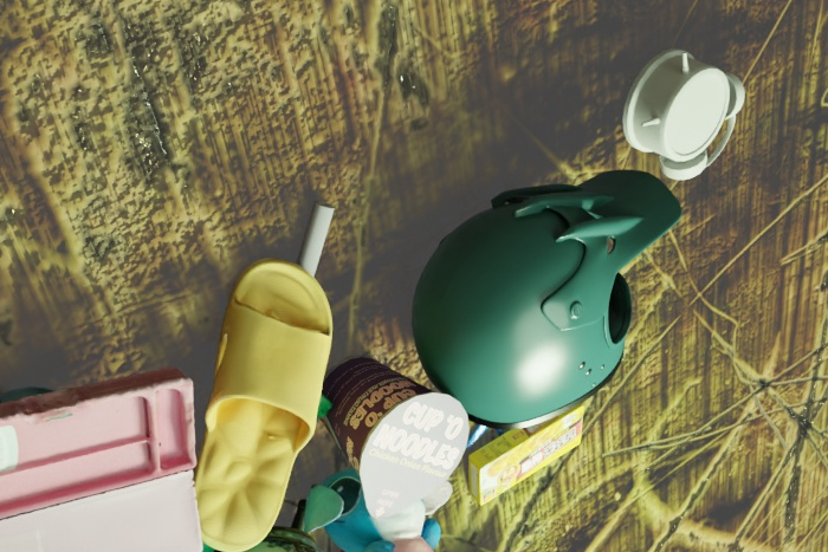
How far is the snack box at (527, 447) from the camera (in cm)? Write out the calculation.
Edges: (468, 482), (587, 405)
Physical size ≈ 16.5 cm
Apparent size = √((587 - 468)² + (482 - 405)²) = 142 px
Focal length ≈ 1090 px
Distance from the camera = focal length × physical size / apparent size = 1090 × 16.5 / 142 = 126.7 cm
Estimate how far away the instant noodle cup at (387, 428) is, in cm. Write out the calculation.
Edges: (374, 359), (374, 519)
Physical size ≈ 15.6 cm
Apparent size = 519 - 359 = 160 px
Distance from the camera = focal length × physical size / apparent size = 1090 × 15.6 / 160 = 106.3 cm
